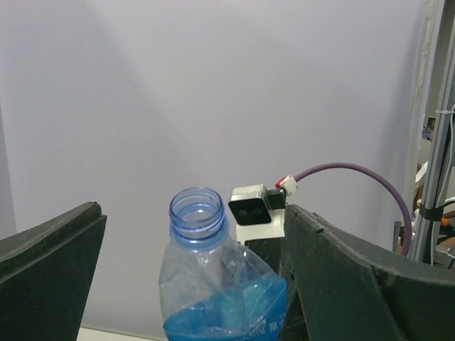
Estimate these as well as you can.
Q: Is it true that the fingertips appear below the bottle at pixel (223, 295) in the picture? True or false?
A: False
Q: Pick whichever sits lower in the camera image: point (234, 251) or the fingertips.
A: Point (234, 251)
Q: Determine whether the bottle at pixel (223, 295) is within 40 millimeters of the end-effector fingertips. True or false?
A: False
